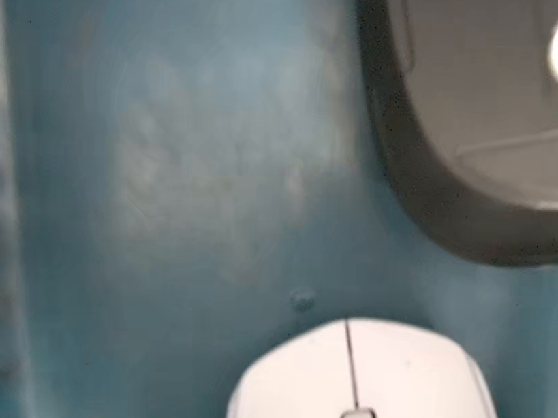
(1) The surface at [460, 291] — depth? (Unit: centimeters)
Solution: 9.8 cm.
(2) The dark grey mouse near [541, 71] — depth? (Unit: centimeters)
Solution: 6.7 cm.
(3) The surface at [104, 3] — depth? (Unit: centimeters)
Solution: 10.8 cm.
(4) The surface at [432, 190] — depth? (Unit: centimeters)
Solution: 7.4 cm.
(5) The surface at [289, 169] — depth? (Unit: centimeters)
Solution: 10.3 cm.
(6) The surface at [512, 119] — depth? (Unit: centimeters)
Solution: 6.8 cm.
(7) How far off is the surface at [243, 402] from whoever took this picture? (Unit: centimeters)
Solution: 8.8 cm.
